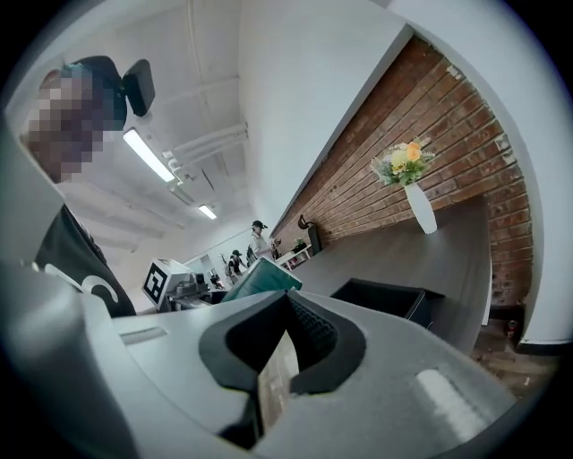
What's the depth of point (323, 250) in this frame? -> around 1.25 m
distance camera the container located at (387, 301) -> around 0.22 m
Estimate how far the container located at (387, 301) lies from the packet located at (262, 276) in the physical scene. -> around 0.26 m
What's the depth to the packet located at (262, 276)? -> around 0.17 m
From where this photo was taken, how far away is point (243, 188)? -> around 3.86 m
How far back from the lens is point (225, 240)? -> around 4.19 m
